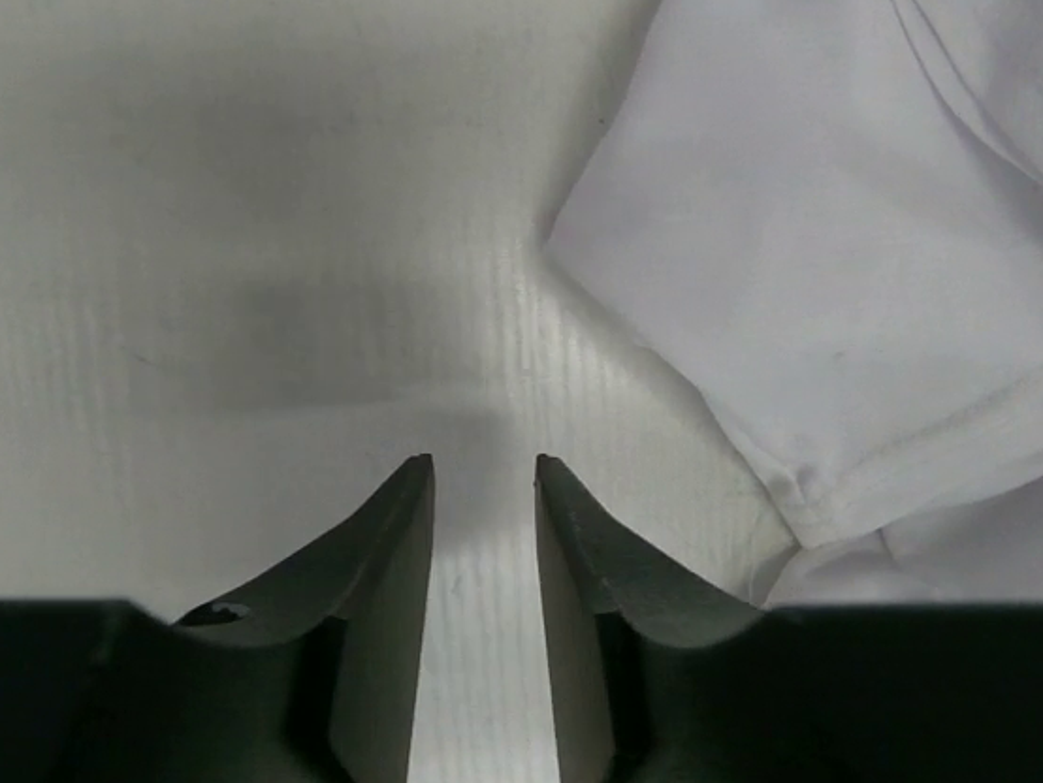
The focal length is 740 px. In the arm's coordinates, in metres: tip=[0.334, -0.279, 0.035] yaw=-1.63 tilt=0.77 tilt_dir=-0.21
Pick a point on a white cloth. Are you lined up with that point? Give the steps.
White cloth: pixel (827, 207)
Spot straight below the gripper: (470, 450)
Error right in the image: about 0.085 m
Error up in the image: about 0.056 m
Image right, in the arm's axes = (cos(yaw), sin(yaw)) = (cos(-1.63), sin(-1.63)) = (-0.059, -0.998)
Image up, in the arm's axes = (-sin(yaw), cos(yaw)) = (0.998, -0.059)
Move = error right * image right + error up * image up = 0.085 * (-0.059, -0.998) + 0.056 * (0.998, -0.059) = (0.051, -0.088) m
Goal = tip + move = (0.334, -0.279) + (0.051, -0.088) = (0.385, -0.367) m
Distance to move = sqrt(0.051^2 + (-0.088)^2) = 0.102 m
Lined up (within 0.02 m)? 0.102 >= 0.02, so no
